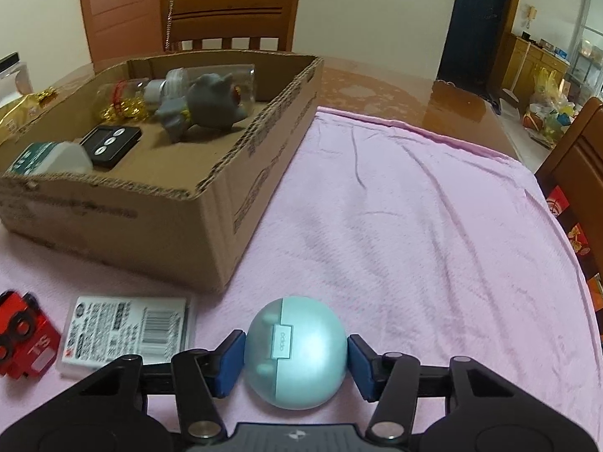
From the camera's viewpoint, on which side of the black timer is the grey toy animal located: right or left? Answer: right
Reading the image from its right edge, does the grey toy animal come later than the black timer? Answer: no
If this photo were flipped horizontally, which side would the pink cloth near 433,214 be on, right or left? Answer: left
